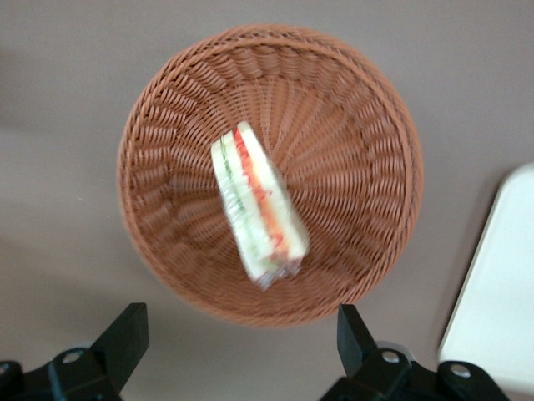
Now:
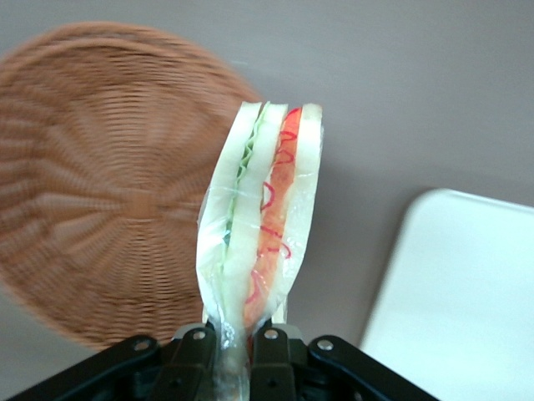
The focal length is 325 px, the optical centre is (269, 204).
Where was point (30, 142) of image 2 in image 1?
[173, 131]
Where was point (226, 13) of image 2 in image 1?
[354, 22]
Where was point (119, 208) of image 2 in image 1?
hidden
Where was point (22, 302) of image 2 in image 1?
[162, 274]
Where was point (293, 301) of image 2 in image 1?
[391, 278]
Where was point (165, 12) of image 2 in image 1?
[301, 20]
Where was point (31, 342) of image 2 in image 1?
hidden
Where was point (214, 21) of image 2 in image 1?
[342, 28]
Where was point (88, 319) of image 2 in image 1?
[214, 293]
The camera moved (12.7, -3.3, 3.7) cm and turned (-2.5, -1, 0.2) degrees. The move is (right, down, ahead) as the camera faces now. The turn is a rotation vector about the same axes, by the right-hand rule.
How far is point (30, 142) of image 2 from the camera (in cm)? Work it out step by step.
In image 1: (173, 131)
Lens distortion: small
Without the rotation = (173, 131) rotated by (2.5, 1, -0.2) degrees = (178, 117)
Parallax in x = 178 - 30 = 148 px
Pixels from centre = 178 - 269 = -91 px
Depth = (focal length * move right - pixels from centre * move ahead) / parallax = (325 * 12.7 - (-91) * 3.7) / 148 = (4127.5 - (-336.7)) / 148 = 4464.2 / 148 = 30.2 cm
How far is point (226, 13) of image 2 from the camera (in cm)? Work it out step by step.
In image 1: (354, 22)
Lens distortion: small
Without the rotation = (354, 22) rotated by (2.5, 1, -0.2) degrees = (362, 2)
Parallax in x = 362 - 226 = 136 px
Pixels from centre = 362 - 269 = 93 px
Depth = (focal length * move right - pixels from centre * move ahead) / parallax = (325 * 12.7 - 93 * 3.7) / 136 = (4127.5 - 344.1) / 136 = 3783.4 / 136 = 27.8 cm
